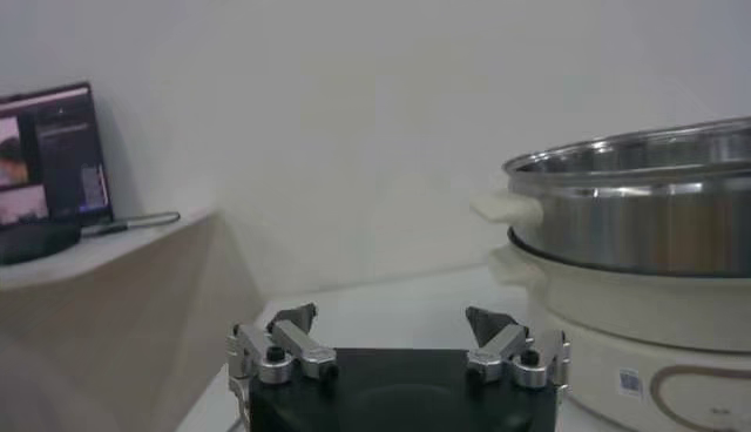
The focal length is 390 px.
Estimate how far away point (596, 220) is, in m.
0.290
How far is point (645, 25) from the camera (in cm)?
62.5
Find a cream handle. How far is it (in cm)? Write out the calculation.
Location: (505, 207)
Edges: (473, 208), (541, 208)
Apparent size = 541 - 473 = 68 px
True size ≈ 6.3 cm
Distance from the camera = focal length × true size / apparent size = 390 × 6.3 / 68 = 36.1 cm
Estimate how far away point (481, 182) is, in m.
0.702
